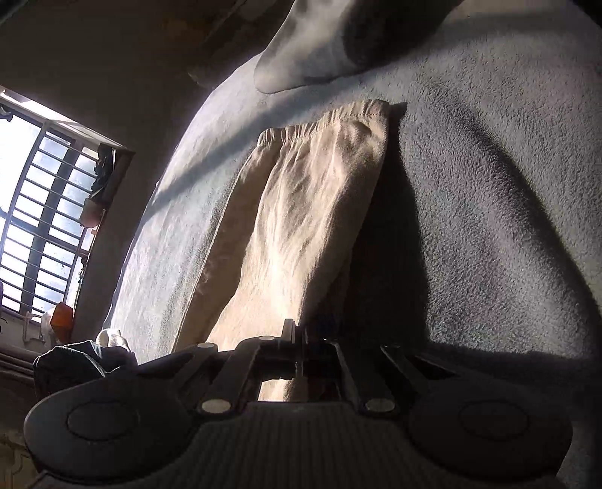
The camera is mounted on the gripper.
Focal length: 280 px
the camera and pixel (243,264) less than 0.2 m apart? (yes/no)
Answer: no
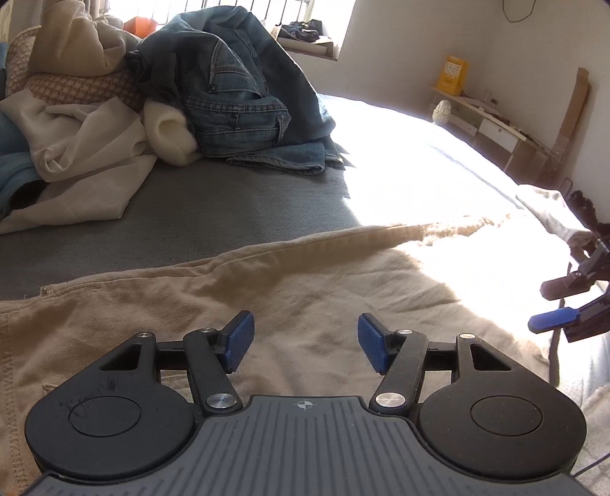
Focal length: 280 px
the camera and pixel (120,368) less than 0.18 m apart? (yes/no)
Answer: yes
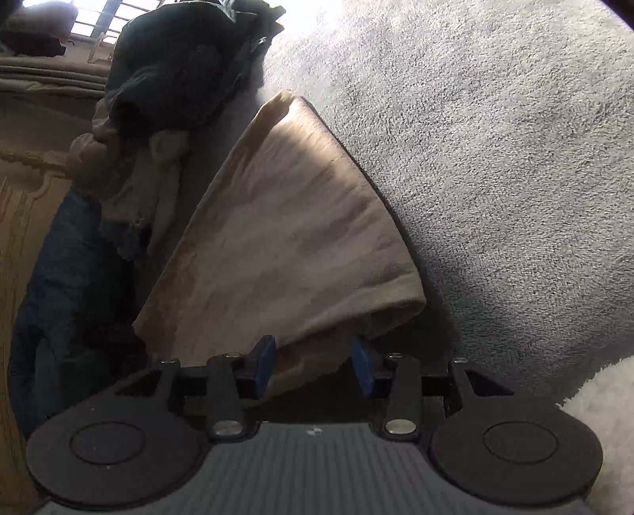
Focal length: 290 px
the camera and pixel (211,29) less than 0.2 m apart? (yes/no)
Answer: no
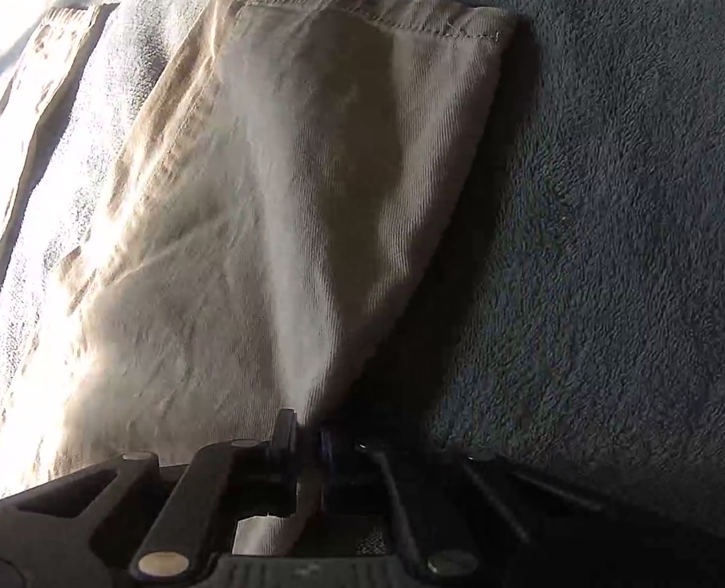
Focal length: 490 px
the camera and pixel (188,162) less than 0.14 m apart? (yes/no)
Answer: no
